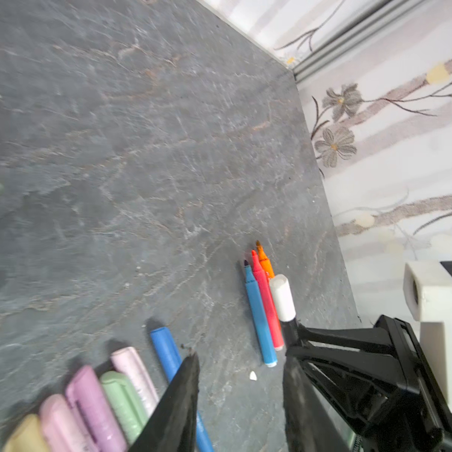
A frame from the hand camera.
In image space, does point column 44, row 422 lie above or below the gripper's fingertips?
Below

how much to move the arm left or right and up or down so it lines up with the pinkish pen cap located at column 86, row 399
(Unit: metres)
0.093 to the left, 0.071 down

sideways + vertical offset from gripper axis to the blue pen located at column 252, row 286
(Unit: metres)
0.015 to the right, 0.109 down

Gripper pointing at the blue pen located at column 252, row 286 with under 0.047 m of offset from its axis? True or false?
False

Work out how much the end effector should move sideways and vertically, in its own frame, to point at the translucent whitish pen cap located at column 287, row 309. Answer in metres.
0.038 to the right, 0.058 down

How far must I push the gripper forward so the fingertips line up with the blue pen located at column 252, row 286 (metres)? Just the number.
0.173

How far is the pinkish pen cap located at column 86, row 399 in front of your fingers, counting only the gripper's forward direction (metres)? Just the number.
0.030

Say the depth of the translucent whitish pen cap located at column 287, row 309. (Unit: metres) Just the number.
0.198

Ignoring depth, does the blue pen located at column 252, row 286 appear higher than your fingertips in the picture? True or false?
True

